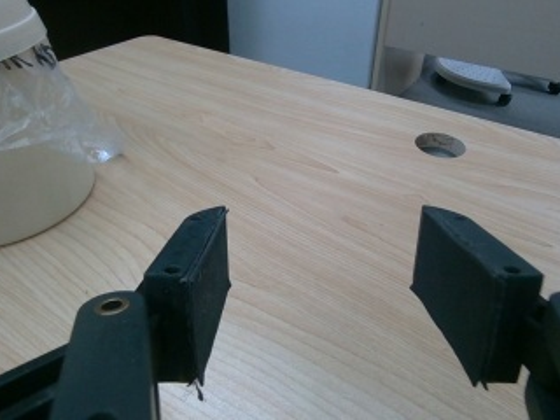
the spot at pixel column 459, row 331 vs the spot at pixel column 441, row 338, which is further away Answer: the spot at pixel column 441, row 338
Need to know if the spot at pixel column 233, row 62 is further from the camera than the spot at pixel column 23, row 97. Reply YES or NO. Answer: YES
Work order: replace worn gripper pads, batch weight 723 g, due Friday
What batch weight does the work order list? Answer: 723 g
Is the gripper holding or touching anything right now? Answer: No, nothing
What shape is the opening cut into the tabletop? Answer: The opening in the tabletop is round.
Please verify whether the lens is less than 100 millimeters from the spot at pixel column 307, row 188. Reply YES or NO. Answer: NO
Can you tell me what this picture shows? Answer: Two dark gripper fingers reach over a light wood-grain table, with a pale container and some clear plastic at the left and a cable hole toward the back right.
